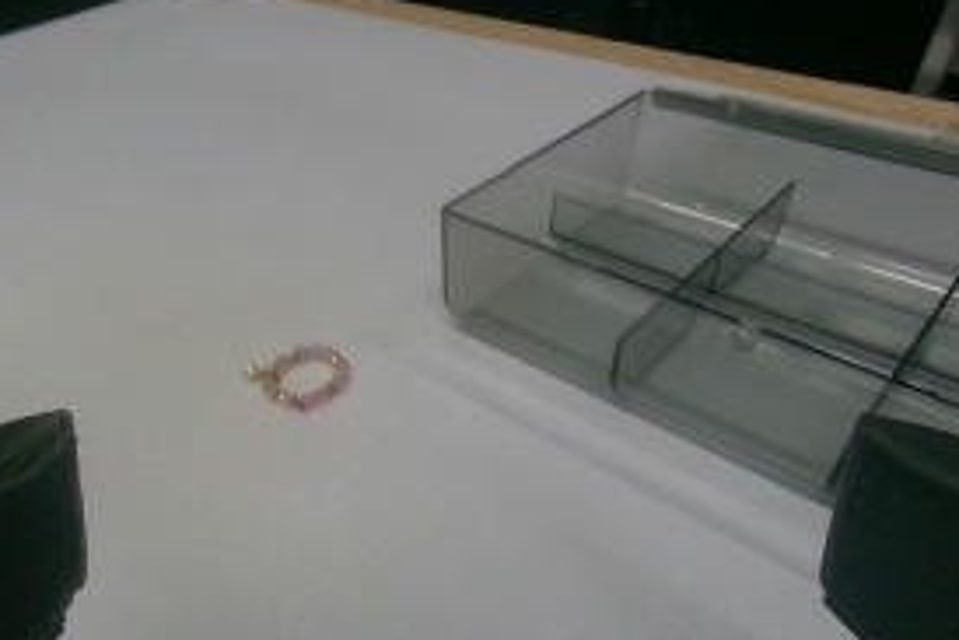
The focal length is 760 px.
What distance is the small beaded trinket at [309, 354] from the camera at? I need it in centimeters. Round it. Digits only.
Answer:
25
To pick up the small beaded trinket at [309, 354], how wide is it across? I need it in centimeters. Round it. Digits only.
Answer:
3
